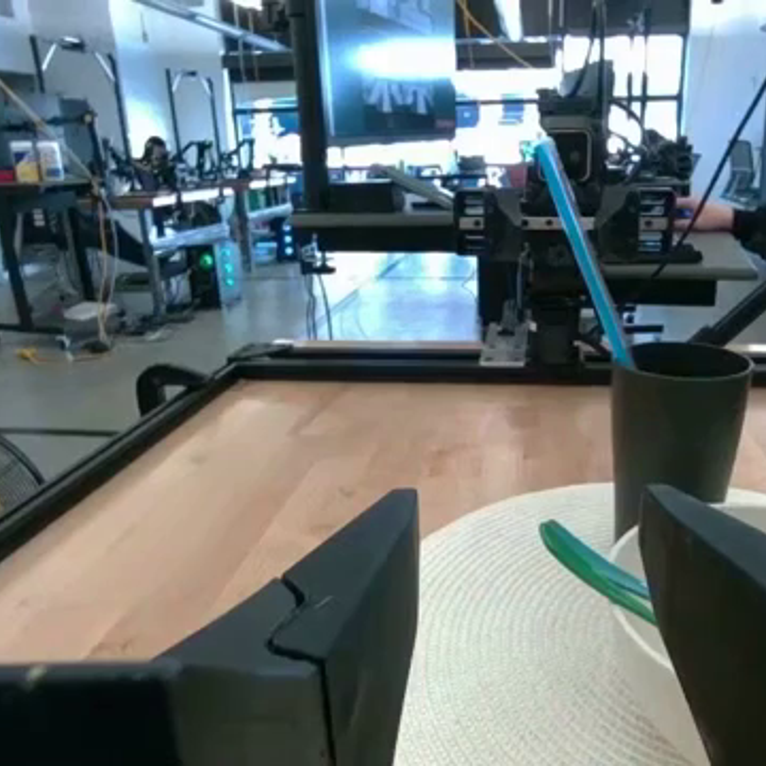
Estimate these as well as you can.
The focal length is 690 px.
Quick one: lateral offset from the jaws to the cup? Right by 10.2cm
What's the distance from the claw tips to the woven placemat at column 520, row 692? 24.8cm
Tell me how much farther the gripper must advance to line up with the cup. 23.8cm
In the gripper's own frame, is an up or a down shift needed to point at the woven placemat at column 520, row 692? Down
